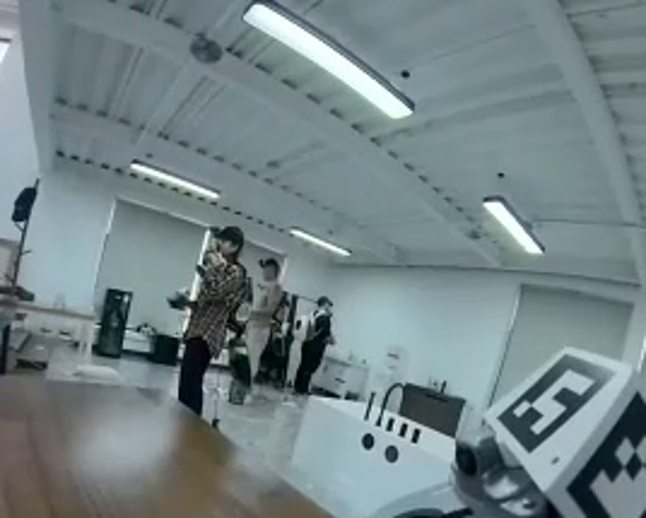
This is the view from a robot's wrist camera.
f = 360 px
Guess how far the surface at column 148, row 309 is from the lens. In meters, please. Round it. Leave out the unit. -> 5.03
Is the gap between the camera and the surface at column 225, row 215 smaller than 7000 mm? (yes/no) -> Yes.
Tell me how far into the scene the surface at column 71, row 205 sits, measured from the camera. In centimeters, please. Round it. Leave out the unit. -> 469
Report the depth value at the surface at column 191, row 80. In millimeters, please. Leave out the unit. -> 3100
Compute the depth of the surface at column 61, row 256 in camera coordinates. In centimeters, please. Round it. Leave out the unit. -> 455
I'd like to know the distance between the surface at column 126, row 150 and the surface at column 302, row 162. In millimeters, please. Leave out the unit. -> 2185
